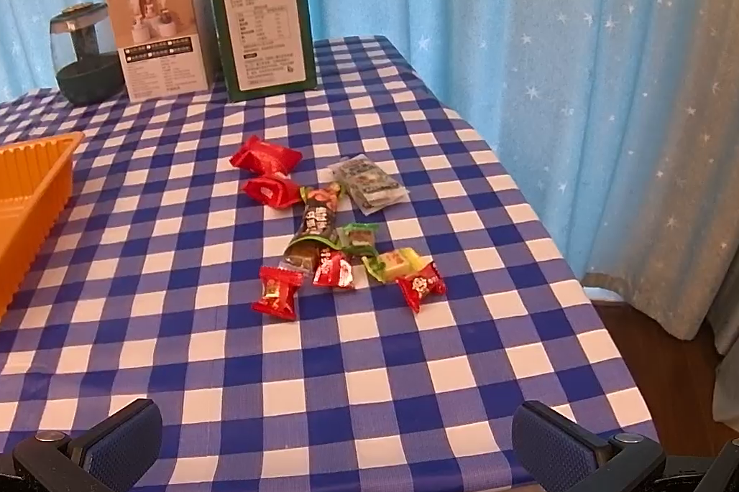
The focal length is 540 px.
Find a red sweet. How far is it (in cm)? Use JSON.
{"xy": [260, 156], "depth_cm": 55.2}
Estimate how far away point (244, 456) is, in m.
0.31
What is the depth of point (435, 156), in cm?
56.7
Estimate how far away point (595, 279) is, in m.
1.35
